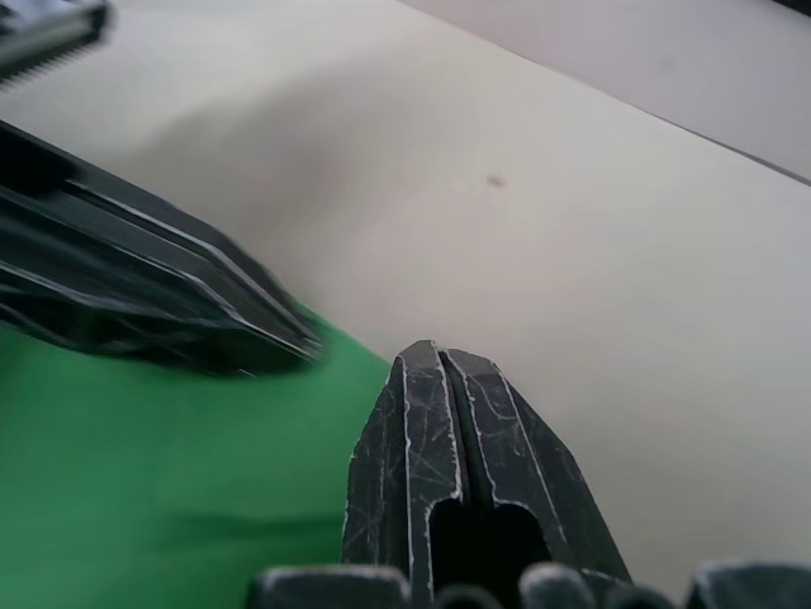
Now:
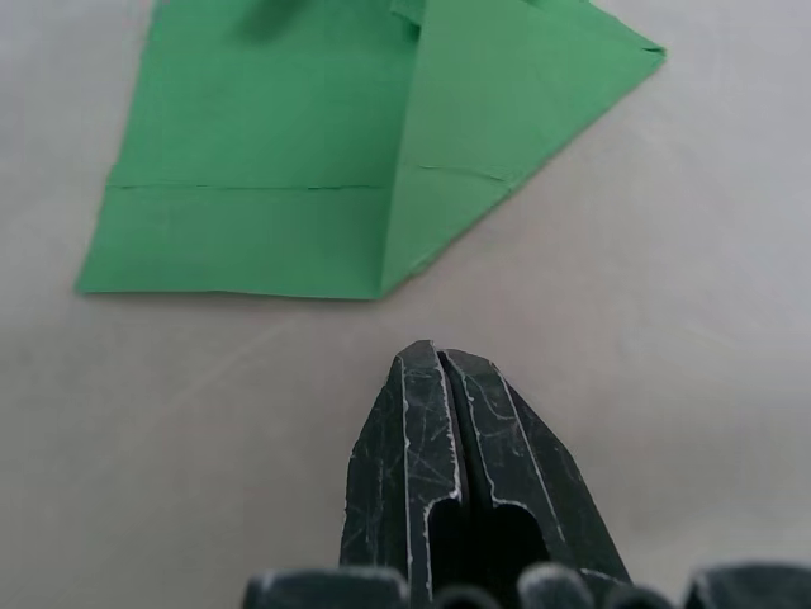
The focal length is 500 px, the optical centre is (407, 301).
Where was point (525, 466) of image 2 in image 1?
on the gripper
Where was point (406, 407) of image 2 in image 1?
on the gripper
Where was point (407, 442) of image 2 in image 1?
on the gripper
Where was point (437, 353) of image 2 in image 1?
on the gripper
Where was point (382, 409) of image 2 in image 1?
on the gripper
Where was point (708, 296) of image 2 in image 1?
out of view
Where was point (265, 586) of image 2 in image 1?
on the gripper
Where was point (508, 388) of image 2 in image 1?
on the gripper
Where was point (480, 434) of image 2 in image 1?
on the gripper
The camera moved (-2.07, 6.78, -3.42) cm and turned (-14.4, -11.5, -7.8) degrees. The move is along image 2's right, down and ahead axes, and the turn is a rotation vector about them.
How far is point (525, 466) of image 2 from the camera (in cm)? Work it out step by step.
Same point in image 1: it moves with the camera, so can't triangulate
Depth by eye ~ 6.3 cm
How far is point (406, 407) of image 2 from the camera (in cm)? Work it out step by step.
Same point in image 1: it moves with the camera, so can't triangulate
Depth by eye ~ 7.0 cm
